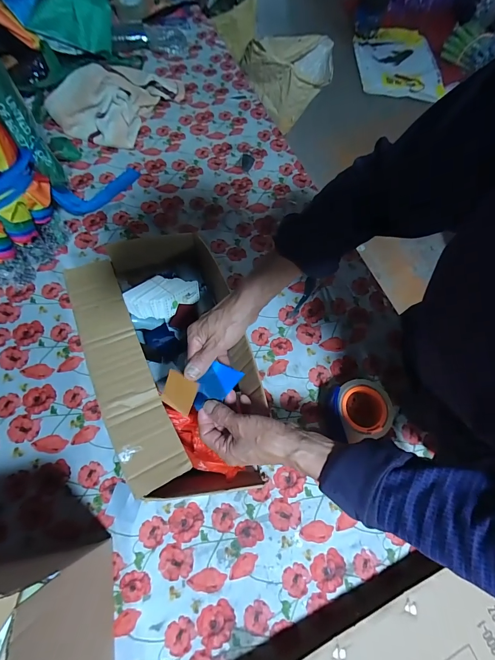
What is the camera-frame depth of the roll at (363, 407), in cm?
53.2
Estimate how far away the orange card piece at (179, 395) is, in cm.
40.9
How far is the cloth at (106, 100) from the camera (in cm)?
77.4
